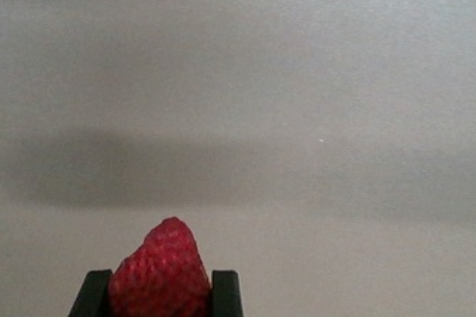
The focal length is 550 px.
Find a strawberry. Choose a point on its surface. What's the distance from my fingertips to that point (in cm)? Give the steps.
Where the fingertips would meet: pixel (162, 299), depth ~ 16.4 cm
Strawberry: pixel (158, 289), depth ~ 13.4 cm
Ahead = object depth - fingertip depth = 13.4 - 16.4 = -3.0 cm
Right of the fingertips ~ 0.1 cm
Down from the fingertips ~ -1.3 cm
Total distance = sqrt(ahead**2 + right**2 + down**2) = sqrt((-3.0)**2 + 0.1**2 + (-1.3)**2) = 3.3 cm
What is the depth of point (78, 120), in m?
0.242
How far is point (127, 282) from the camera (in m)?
0.138
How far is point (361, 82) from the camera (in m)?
0.227
